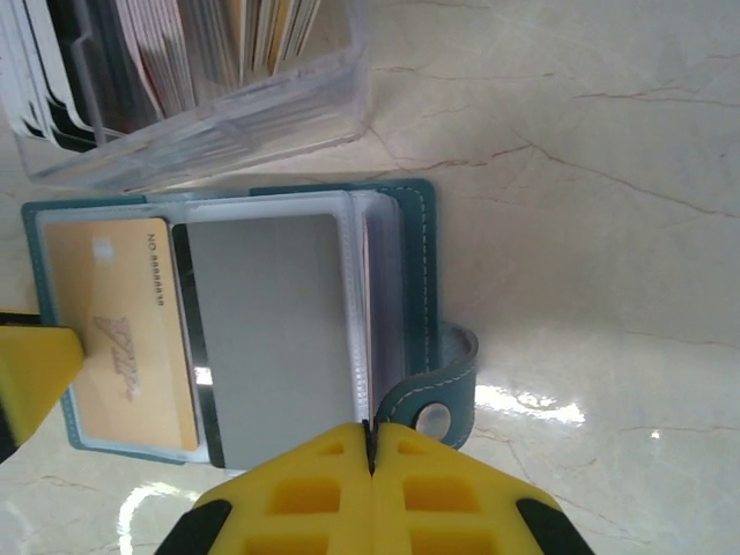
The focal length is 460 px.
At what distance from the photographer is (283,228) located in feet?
0.441

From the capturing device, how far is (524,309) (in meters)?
0.128

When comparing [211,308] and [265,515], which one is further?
[211,308]

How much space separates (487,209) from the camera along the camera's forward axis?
125mm

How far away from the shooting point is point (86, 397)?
178 mm

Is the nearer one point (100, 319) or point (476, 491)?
point (476, 491)

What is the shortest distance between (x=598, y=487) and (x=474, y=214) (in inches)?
3.46

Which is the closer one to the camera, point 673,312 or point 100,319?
point 673,312

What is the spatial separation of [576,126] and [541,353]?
0.062 metres

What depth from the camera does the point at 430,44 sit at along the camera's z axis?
121 millimetres

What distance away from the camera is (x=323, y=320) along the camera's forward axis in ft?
0.449

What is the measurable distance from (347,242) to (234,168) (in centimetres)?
4.8

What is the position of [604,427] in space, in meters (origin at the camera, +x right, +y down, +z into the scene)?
(0.068, 0.042, 0.128)

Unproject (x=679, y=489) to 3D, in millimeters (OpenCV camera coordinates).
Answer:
(87, 58, 125)

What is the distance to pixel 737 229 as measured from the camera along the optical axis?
10.8cm

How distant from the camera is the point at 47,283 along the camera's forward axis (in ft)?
0.561

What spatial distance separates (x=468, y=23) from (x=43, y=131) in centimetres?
10.4
